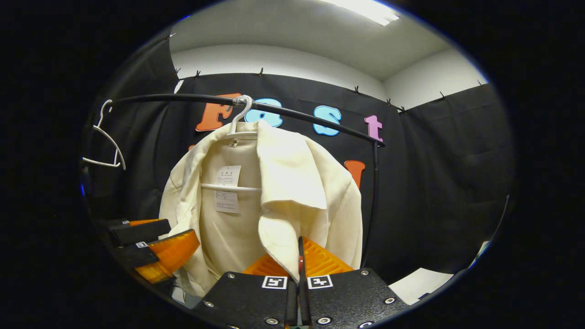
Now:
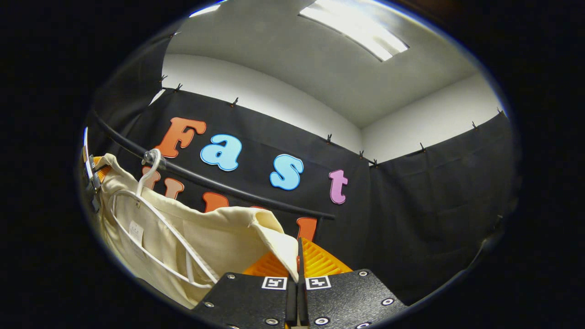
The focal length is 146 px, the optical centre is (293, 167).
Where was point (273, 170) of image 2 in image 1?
[315, 120]
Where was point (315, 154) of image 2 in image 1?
[348, 103]
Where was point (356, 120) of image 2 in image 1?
[376, 72]
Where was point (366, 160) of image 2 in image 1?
[395, 107]
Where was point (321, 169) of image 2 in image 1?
[357, 115]
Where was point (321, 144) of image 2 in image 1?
[351, 95]
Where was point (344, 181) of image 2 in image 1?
[379, 125]
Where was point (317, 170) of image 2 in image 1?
[353, 116]
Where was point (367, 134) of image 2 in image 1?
[389, 86]
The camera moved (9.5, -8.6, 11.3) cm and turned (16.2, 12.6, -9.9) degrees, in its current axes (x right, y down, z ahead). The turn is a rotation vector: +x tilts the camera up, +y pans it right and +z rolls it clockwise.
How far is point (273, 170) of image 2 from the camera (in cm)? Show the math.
Match in image 1: (315, 120)
Lens distortion: too large to triangulate
Estimated depth ≈ 86.6 cm
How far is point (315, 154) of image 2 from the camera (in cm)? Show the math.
Match in image 1: (348, 103)
Lens distortion: too large to triangulate
Estimated depth ≈ 103.9 cm
